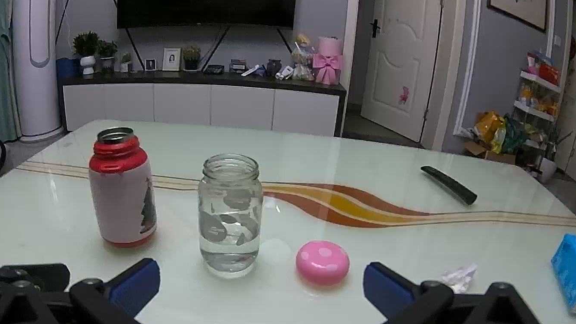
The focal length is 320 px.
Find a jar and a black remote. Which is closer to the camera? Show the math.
Jar: pixel (231, 194), depth ≈ 30.6 cm
Black remote: pixel (464, 194), depth ≈ 54.8 cm
Comparison: 30.6 < 54.8
Closer: jar
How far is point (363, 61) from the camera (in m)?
2.843
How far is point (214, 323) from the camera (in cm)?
29.8
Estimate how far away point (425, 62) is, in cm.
224.6
